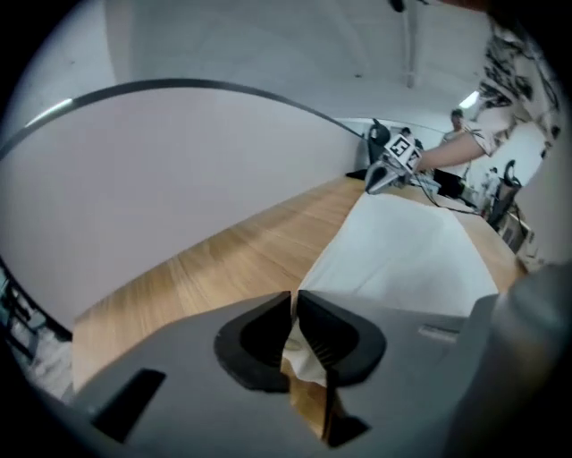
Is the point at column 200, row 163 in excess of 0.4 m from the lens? No
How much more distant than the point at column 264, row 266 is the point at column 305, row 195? 0.216 m
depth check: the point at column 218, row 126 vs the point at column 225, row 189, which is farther The point at column 225, row 189
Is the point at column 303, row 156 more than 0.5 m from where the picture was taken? No
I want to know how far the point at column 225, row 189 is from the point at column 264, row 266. 0.145 m
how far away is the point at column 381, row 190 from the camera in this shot 0.355 m
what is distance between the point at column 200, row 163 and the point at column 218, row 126 0.062 m
